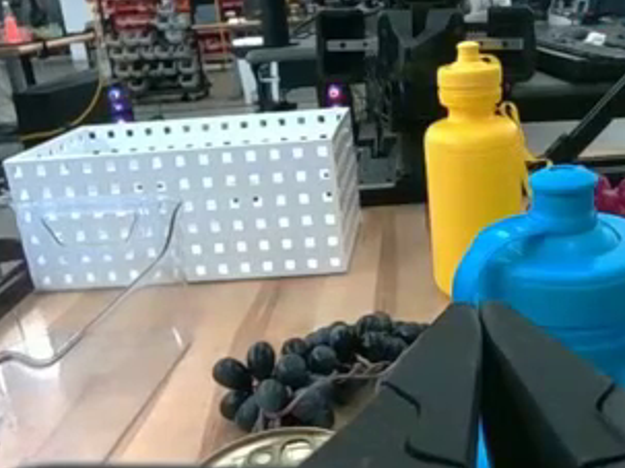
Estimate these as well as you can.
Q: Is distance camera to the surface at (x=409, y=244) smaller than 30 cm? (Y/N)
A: N
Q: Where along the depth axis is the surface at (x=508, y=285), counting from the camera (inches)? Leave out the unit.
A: 6.8
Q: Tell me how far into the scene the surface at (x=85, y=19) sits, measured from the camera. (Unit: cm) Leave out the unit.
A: 499.8
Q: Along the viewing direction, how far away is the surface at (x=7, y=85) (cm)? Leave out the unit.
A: 510.8
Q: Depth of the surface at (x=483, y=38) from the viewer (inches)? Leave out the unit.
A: 21.5
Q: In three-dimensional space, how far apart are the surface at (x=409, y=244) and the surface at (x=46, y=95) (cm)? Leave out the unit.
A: 421.7
